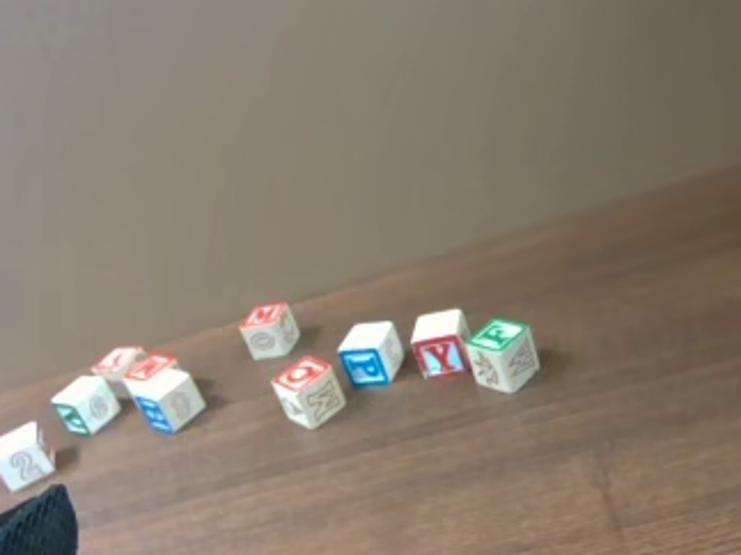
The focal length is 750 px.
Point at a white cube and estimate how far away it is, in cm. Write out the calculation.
Pixel: (308, 386)
Edges: (291, 365), (327, 418)
Size in the image = √((327 − 291)² + (418 − 365)²) = 64 px
Physical size ≈ 4.0 cm
Distance = focal length × physical size ÷ size in the image = 750 × 4.0 ÷ 64 = 46.9 cm
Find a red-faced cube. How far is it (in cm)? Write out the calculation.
Pixel: (439, 331)
Edges: (436, 314), (445, 375)
Size in the image = √((445 − 436)² + (375 − 314)²) = 62 px
Physical size ≈ 3.9 cm
Distance = focal length × physical size ÷ size in the image = 750 × 3.9 ÷ 62 = 47.2 cm
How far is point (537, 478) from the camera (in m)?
0.37
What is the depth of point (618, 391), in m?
0.41
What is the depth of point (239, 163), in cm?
59.1
